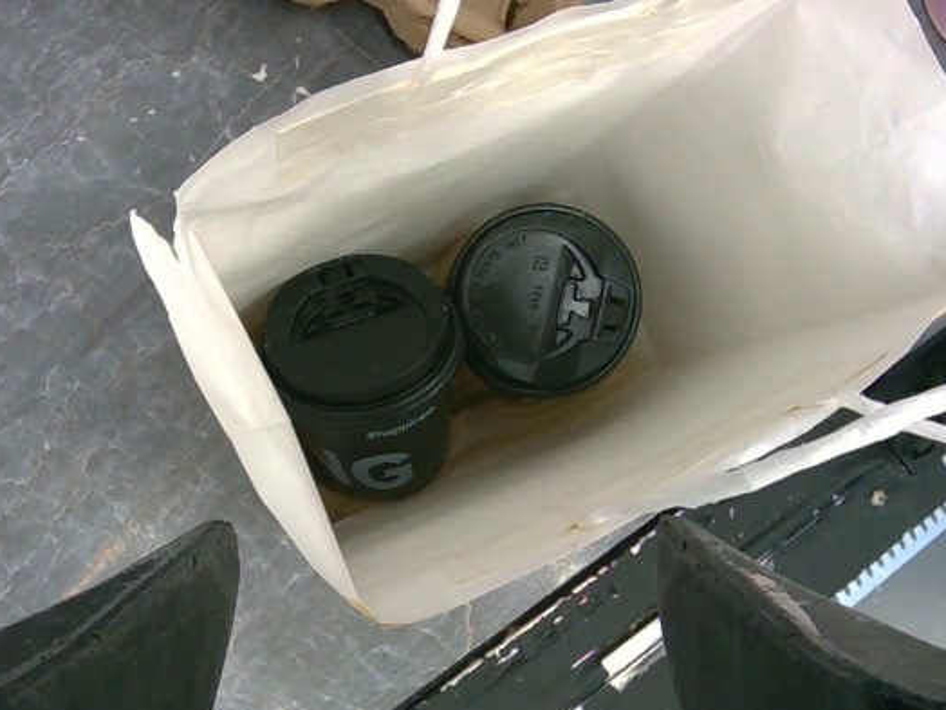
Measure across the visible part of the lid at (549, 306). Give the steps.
True size ≈ 8.5 cm
Endpoints: (525, 207), (571, 391)
Apparent size = √((571 − 525)² + (391 − 207)²) = 190 px
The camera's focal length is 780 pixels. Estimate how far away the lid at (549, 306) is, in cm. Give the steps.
Distance from the camera = focal length × true size ÷ apparent size = 780 × 8.5 ÷ 190 = 34.9 cm
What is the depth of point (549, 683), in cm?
47.5
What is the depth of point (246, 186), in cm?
20.4
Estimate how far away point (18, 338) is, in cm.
41.2
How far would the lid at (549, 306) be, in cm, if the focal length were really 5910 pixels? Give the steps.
Distance from the camera = focal length × true size ÷ apparent size = 5910 × 8.5 ÷ 190 = 264.4 cm
